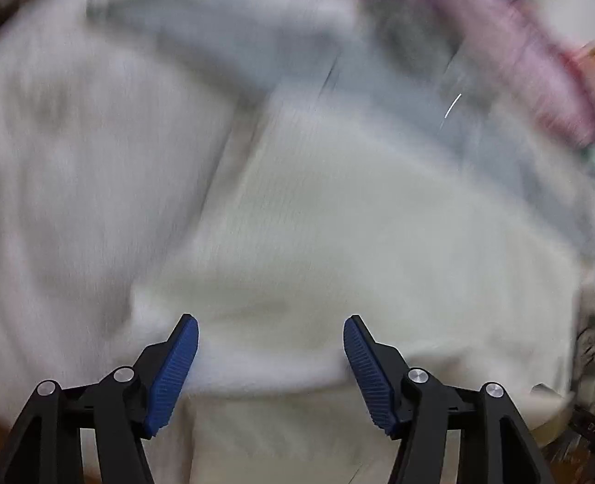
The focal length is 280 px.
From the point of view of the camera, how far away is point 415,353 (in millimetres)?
216

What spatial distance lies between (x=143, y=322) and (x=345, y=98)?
29.4 cm

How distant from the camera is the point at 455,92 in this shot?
0.372 meters

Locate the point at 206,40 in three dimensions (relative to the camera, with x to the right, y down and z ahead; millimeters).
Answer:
(-101, -241, 259)

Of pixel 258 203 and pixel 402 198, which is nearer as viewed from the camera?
pixel 258 203

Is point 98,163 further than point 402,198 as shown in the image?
No

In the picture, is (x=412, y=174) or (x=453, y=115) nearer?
(x=412, y=174)

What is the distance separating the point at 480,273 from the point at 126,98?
1.386ft

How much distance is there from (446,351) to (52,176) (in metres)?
0.398

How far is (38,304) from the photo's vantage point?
14.8 centimetres

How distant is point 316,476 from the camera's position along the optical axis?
0.589ft

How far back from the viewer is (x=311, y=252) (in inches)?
8.68

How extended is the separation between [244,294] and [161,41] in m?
0.308

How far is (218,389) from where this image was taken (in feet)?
0.565

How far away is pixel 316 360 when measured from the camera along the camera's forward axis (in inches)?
7.72

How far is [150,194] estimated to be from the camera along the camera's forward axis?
200 millimetres

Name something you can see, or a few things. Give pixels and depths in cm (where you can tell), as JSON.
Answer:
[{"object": "grey garment", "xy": [224, 29], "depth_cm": 27.2}, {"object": "bed", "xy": [8, 191]}, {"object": "large cream ribbed garment", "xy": [340, 227], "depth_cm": 23.4}, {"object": "purple fabric", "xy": [515, 34]}]

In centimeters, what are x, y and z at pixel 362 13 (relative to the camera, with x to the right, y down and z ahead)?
(13.4, -42.5, 38.8)
